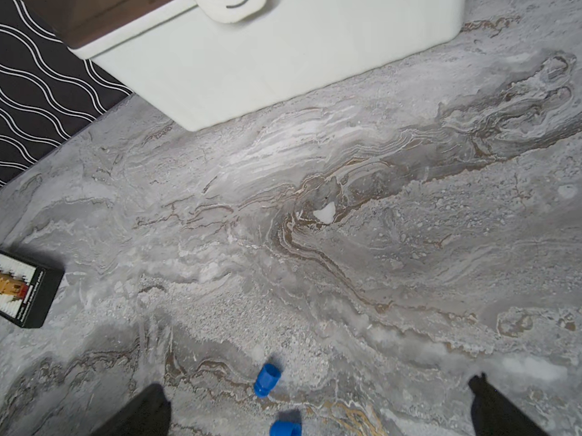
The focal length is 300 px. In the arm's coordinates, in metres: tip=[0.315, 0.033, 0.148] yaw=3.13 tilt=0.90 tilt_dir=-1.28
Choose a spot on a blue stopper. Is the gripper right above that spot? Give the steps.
Blue stopper: pixel (269, 374)
Spot straight below the gripper: (394, 381)
Offset right in the picture ≈ -0.094 m
Offset up in the picture ≈ 0.003 m
Picture right, in the arm's axes = (cos(yaw), sin(yaw)) = (cos(3.13), sin(3.13)) = (-1.000, 0.012)
Picture up, in the arm's axes = (-sin(yaw), cos(yaw)) = (-0.012, -1.000)
Move = offset right * picture right + offset up * picture up = -0.094 * (-1.000, 0.012) + 0.003 * (-0.012, -1.000) = (0.094, -0.004) m
Target = tip + move = (0.315, 0.033) + (0.094, -0.004) = (0.409, 0.029) m
Length of the move = sqrt(0.094^2 + (-0.004)^2) = 0.094 m
Lined up (within 0.02 m)? 0.094 >= 0.02, so no
